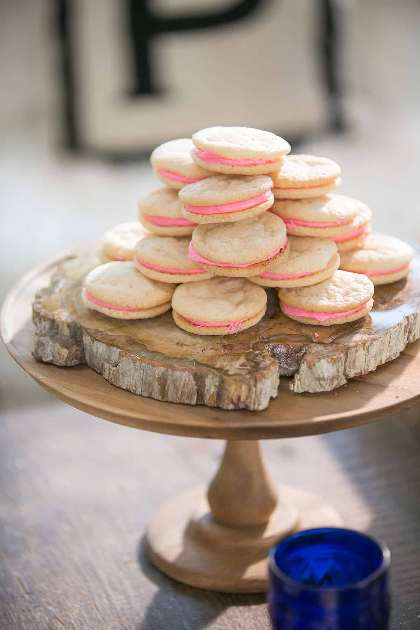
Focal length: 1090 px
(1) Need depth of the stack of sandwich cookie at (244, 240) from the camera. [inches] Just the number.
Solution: 26.6
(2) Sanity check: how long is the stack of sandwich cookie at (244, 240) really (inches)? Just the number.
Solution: 7.6
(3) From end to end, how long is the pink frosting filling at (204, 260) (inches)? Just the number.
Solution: 2.3
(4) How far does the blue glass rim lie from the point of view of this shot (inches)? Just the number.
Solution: 22.0
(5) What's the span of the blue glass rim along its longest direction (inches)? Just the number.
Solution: 2.5
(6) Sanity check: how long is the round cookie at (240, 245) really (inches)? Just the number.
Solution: 2.4
